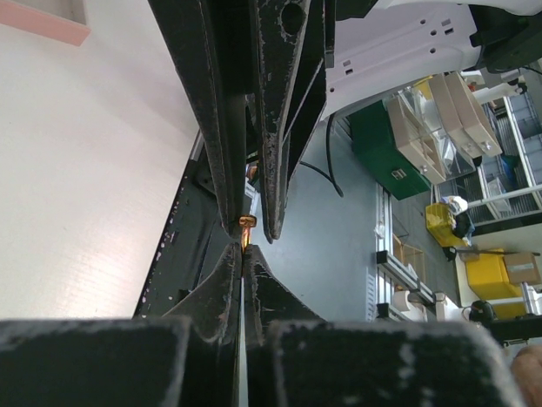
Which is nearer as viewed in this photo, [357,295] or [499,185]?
[357,295]

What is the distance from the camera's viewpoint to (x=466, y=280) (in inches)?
150.10

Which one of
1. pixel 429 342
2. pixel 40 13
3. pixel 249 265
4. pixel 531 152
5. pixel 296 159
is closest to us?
pixel 429 342

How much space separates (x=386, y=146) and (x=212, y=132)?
0.80 meters

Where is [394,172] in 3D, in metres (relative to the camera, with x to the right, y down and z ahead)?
(0.302, -0.075, 0.938)

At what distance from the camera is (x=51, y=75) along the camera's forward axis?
0.38 meters

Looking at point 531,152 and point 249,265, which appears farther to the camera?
point 531,152

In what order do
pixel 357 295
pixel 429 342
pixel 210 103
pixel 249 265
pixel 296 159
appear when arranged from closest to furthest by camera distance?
pixel 429 342 → pixel 249 265 → pixel 210 103 → pixel 296 159 → pixel 357 295

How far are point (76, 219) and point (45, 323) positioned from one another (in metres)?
0.37

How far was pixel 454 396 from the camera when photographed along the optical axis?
30 millimetres

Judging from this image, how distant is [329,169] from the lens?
78.0 centimetres

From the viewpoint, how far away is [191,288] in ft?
1.45

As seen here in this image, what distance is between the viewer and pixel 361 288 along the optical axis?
0.76 meters

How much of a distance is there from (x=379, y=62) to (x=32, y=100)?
1.203ft

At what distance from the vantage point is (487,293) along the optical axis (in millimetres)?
3750

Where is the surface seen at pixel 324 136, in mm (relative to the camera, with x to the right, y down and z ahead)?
(116, -146, 825)

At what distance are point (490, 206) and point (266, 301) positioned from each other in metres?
4.49

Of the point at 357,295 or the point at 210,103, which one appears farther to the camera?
the point at 357,295

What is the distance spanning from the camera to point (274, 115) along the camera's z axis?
0.13 meters

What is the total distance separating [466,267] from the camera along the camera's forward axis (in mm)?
3847

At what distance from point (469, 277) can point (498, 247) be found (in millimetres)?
429

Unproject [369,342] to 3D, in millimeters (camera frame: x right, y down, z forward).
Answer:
(8, 12, 33)

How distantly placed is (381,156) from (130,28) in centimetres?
62.5
